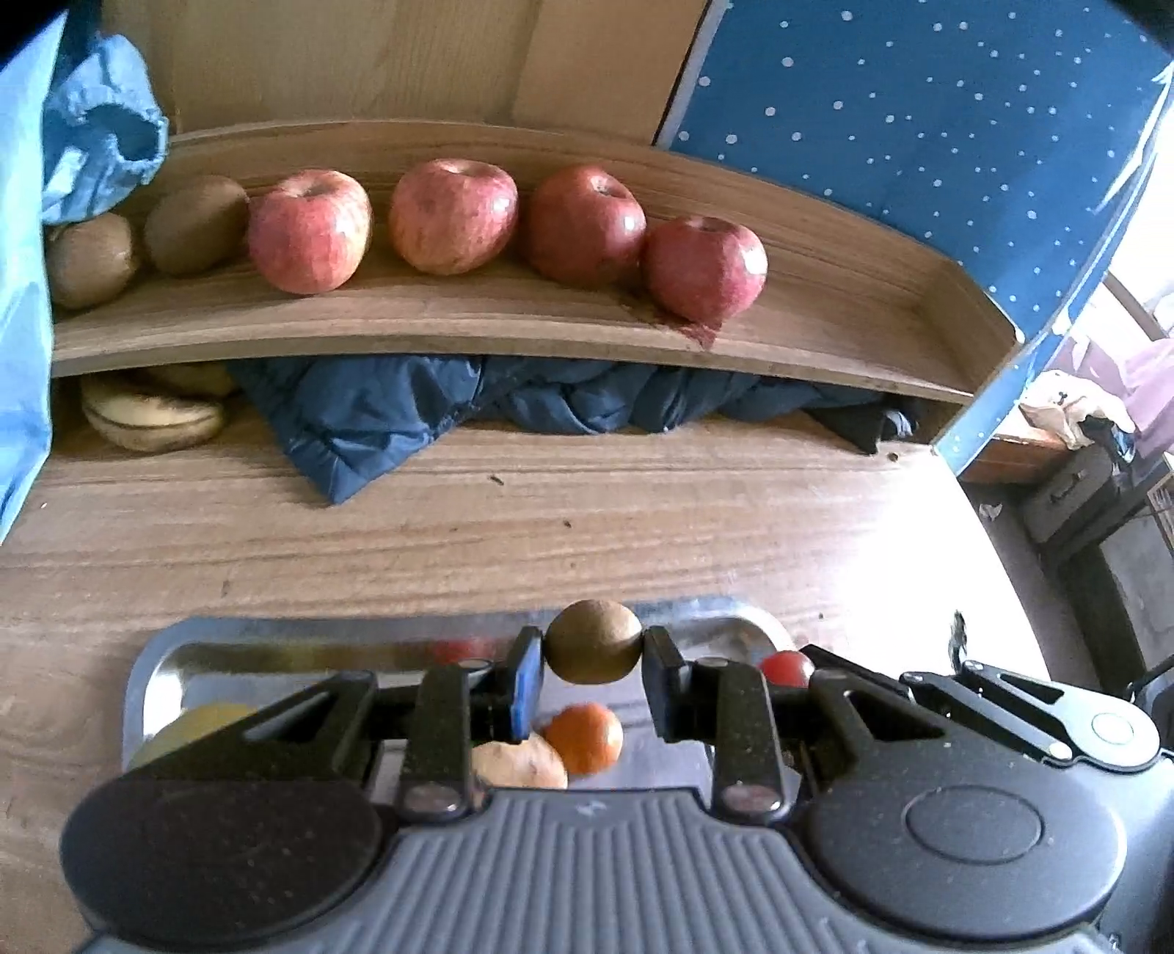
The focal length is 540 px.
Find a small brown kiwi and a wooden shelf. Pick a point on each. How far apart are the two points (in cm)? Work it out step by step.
Small brown kiwi: at (593, 641), depth ≈ 13.6 cm
Wooden shelf: at (470, 331), depth ≈ 24.1 cm
Difference in the image plane ≈ 13.0 cm
Depth difference = 24.1 - 13.6 = 10.5 cm
Distance = √(difference in the image plane² + depth difference²) = √(13.0² + 10.5²) = 16.7 cm
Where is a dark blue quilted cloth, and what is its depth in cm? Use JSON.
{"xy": [456, 404], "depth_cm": 26.5}
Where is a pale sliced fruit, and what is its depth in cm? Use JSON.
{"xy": [151, 423], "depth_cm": 20.9}
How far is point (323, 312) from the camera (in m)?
0.22
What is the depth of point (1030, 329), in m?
0.38
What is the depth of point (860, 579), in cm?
30.8
